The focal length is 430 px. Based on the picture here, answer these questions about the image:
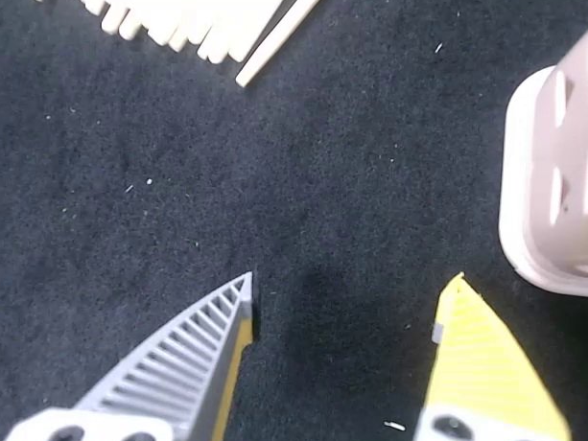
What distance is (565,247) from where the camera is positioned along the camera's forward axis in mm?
115

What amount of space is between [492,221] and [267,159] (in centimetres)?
8.3

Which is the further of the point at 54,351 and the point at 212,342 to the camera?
the point at 54,351

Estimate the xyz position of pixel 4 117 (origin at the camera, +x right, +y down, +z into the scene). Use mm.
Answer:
(-120, -43, 179)

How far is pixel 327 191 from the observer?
159mm

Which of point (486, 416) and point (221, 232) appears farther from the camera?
point (221, 232)

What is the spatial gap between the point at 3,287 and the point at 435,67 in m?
0.185

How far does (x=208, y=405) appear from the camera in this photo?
0.089m

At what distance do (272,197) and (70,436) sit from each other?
10.3 centimetres

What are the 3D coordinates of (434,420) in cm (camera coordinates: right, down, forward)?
(2.4, 3.4, 7.5)

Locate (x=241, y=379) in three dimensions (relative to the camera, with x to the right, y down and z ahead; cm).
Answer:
(-1.9, 5.6, 15.2)

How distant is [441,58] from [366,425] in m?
0.133

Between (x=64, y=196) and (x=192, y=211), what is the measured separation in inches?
2.07

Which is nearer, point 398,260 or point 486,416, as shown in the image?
point 486,416

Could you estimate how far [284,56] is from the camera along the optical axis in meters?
0.169

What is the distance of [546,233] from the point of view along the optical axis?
125 mm

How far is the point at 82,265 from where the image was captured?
0.165m

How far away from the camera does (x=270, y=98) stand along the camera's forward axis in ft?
0.549

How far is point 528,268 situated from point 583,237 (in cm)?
4.2

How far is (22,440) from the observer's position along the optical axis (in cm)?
7.1

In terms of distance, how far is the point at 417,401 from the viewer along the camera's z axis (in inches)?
5.69
